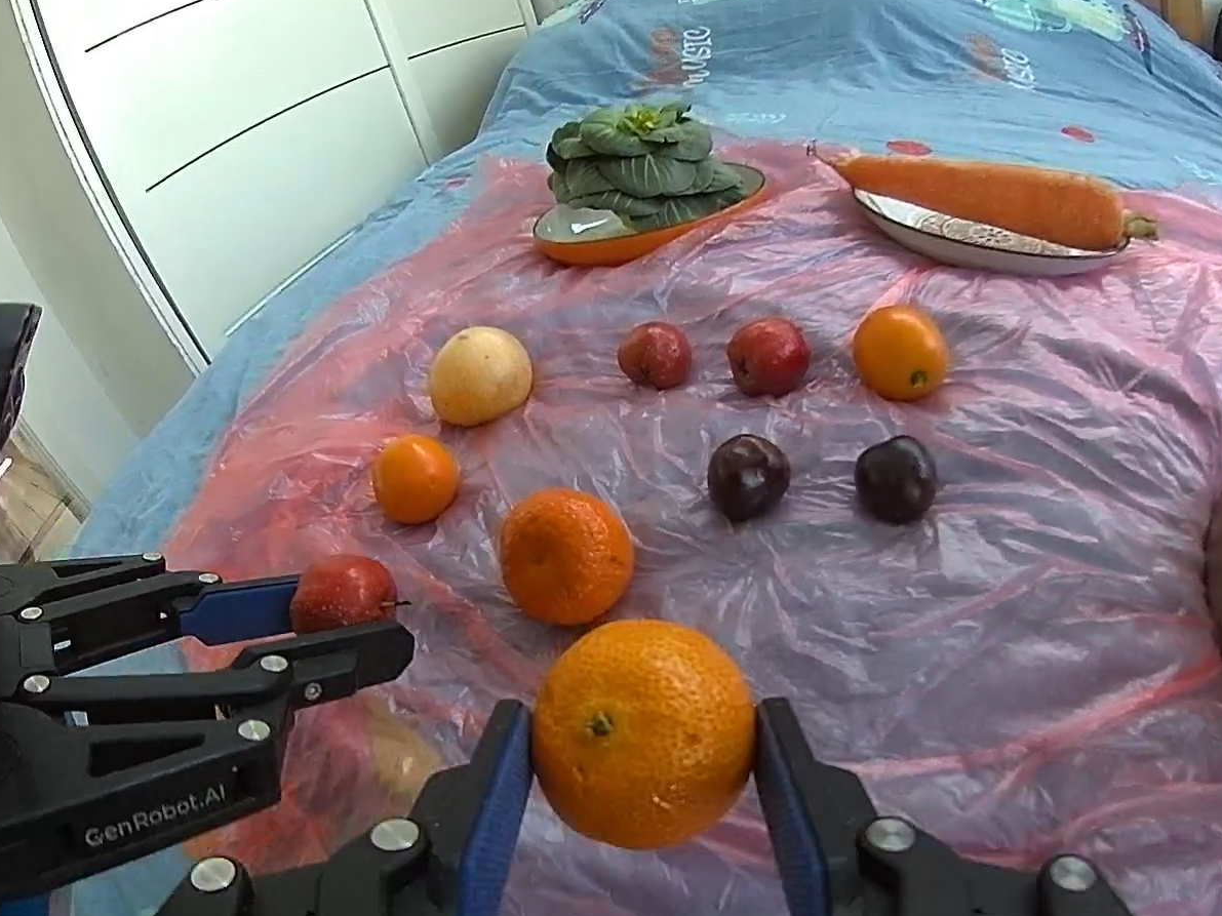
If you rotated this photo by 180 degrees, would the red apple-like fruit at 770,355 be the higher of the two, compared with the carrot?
Yes
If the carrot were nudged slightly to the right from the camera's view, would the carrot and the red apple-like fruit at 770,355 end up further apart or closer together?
Further apart
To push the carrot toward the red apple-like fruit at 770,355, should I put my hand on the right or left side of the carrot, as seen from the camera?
Right
